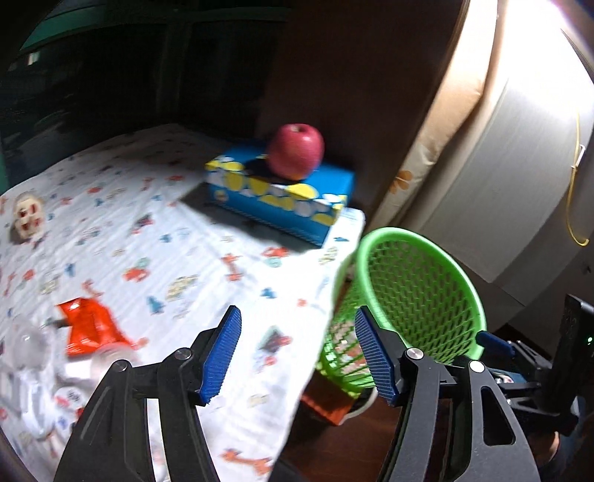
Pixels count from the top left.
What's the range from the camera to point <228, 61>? 0.468 m
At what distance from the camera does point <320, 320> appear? 0.276 m
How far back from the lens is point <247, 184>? 0.325 m
